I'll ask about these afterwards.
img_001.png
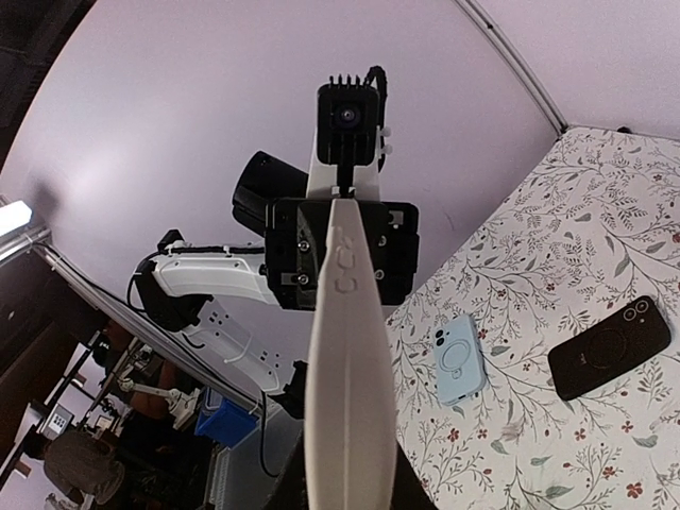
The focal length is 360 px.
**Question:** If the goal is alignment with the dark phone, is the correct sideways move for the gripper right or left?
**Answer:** Right

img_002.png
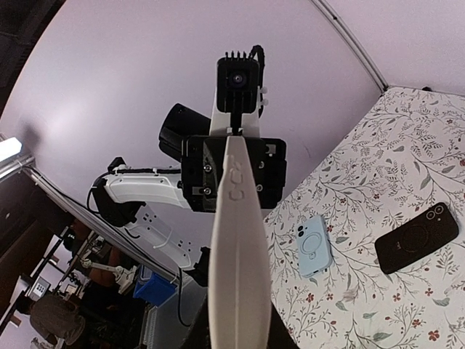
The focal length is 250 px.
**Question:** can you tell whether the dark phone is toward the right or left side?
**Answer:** Right

